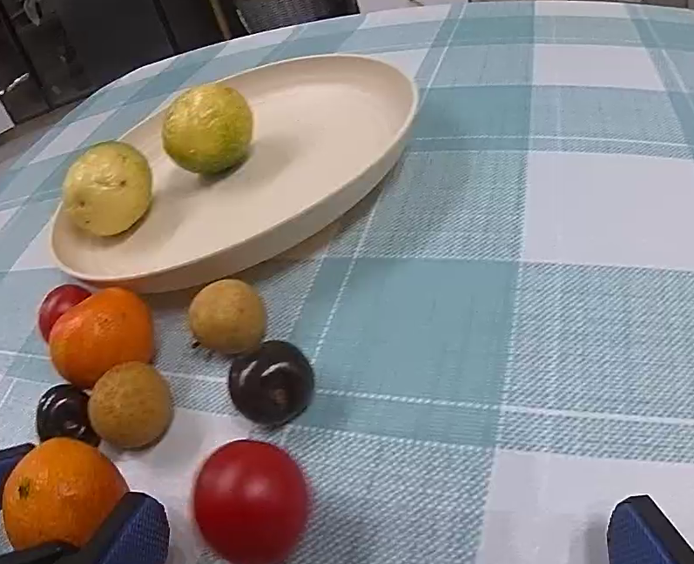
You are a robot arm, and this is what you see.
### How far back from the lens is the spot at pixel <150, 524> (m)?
0.097 m

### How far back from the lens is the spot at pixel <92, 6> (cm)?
179.9 cm

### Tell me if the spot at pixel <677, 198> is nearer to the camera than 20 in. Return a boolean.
true

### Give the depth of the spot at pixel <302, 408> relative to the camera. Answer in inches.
6.2 in

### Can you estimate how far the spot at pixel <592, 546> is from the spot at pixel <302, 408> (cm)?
9.1 cm

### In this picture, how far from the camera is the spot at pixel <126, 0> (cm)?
175.5 cm

